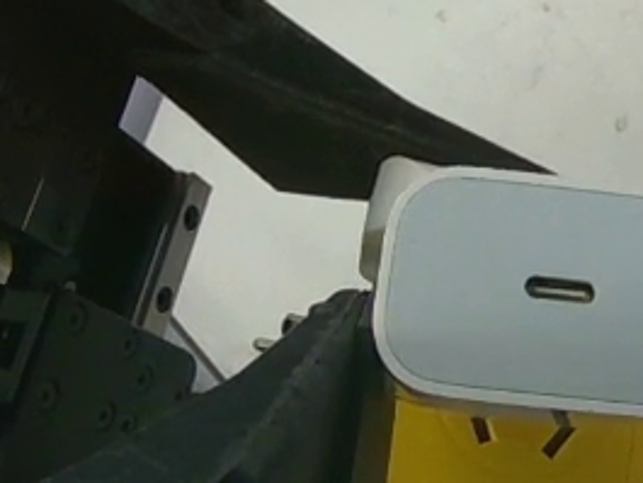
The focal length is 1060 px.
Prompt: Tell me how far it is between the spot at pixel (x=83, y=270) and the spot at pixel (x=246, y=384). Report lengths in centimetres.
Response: 13 cm.

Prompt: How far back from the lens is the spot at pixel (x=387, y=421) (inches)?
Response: 5 in.

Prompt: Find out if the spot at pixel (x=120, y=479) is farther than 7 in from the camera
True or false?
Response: False.

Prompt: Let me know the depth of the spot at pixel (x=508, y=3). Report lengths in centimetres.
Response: 50 cm.

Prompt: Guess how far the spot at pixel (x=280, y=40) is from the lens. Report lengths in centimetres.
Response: 21 cm.

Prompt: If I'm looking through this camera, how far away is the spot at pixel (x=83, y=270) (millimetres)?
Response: 238 mm.

